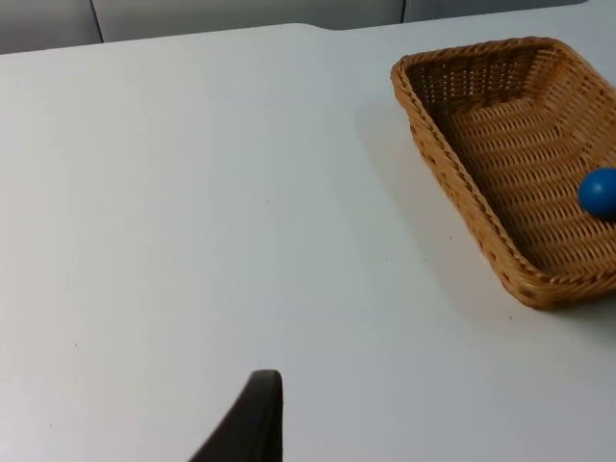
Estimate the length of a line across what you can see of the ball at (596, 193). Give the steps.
Real size ≈ 4.3 cm
Edge pixels: (596, 169), (596, 218)
Size in pixels = 218 − 169 = 49 px
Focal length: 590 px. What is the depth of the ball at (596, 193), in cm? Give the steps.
Distance from the camera = focal length × real size ÷ size in pixels = 590 × 4.3 ÷ 49 = 51.8 cm
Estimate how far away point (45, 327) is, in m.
0.448
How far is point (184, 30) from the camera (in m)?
0.773
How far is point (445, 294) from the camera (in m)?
0.477
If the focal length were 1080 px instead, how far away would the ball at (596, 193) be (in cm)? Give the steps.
Distance from the camera = focal length × real size ÷ size in pixels = 1080 × 4.3 ÷ 49 = 94.8 cm
